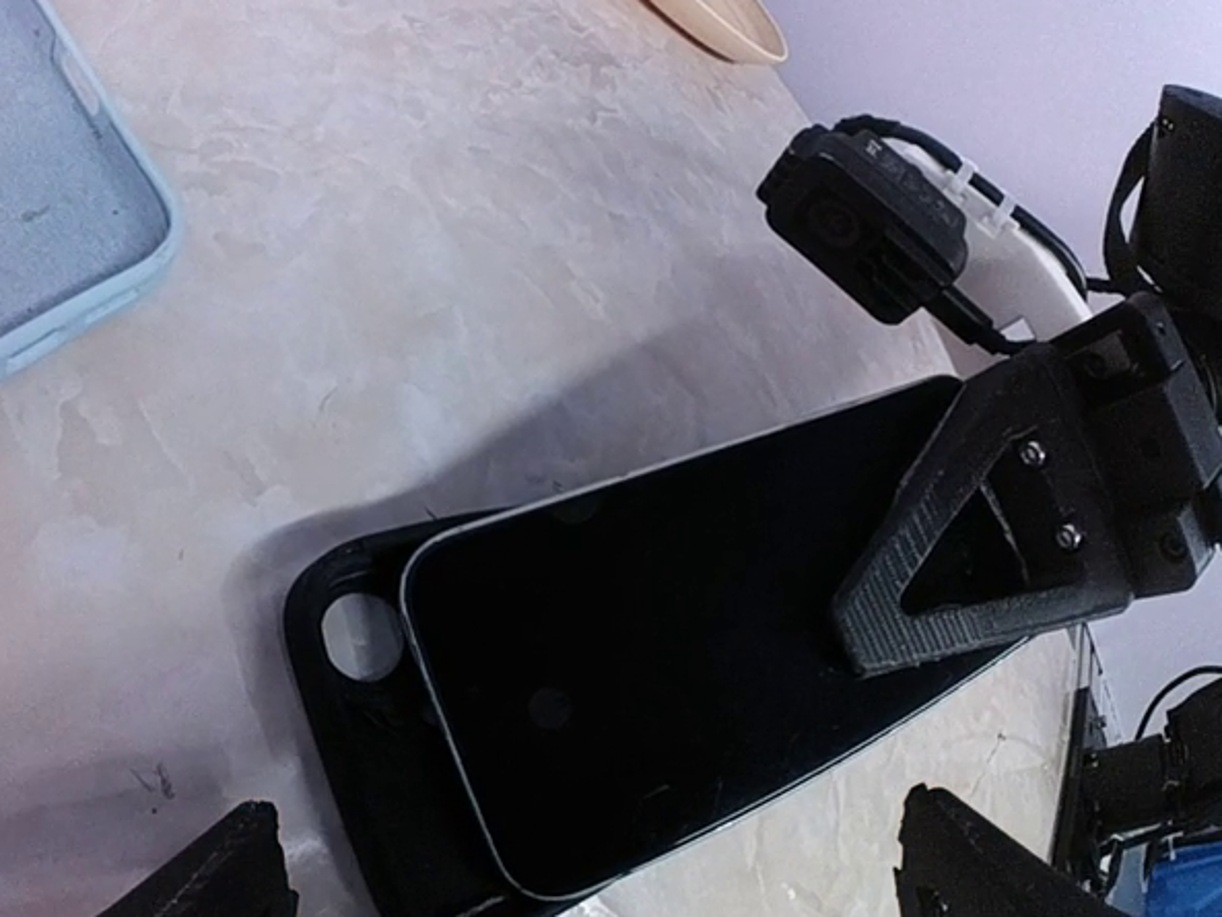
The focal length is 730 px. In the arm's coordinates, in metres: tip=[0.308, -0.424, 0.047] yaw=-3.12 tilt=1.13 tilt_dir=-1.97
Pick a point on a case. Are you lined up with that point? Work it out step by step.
Case: pixel (361, 798)
Where the gripper would land if lowered straight down: (479, 848)
Offset right in the image ≈ -0.020 m
Offset up in the image ≈ 0.007 m
Image right, in the arm's axes = (cos(yaw), sin(yaw)) = (cos(-3.12), sin(-3.12)) = (-1.000, -0.022)
Image up, in the arm's axes = (-sin(yaw), cos(yaw)) = (0.022, -1.000)
Move = offset right × image right + offset up × image up = -0.020 × (-1.000, -0.022) + 0.007 × (0.022, -1.000) = (0.020, -0.007) m
Target = tip + move = (0.308, -0.424) + (0.020, -0.007) = (0.328, -0.431) m
Length of the move = √(0.020² + (-0.007)²) = 0.021 m
Lined up (within 0.02 m)? 0.021 ≥ 0.02, so no
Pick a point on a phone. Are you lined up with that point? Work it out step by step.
Phone: pixel (643, 660)
Where the gripper would land if lowered straight down: (479, 848)
Offset right in the image ≈ 0.022 m
Offset up in the image ≈ 0.034 m
Image right, in the arm's axes = (cos(yaw), sin(yaw)) = (cos(-3.12), sin(-3.12)) = (-1.000, -0.022)
Image up, in the arm's axes = (-sin(yaw), cos(yaw)) = (0.022, -1.000)
Move = offset right × image right + offset up × image up = 0.022 × (-1.000, -0.022) + 0.034 × (0.022, -1.000) = (-0.021, -0.034) m
Target = tip + move = (0.308, -0.424) + (-0.021, -0.034) = (0.287, -0.458) m
Length of the move = √((-0.021)² + (-0.034)²) = 0.040 m
Lined up (within 0.02 m)? 0.040 ≥ 0.02, so no
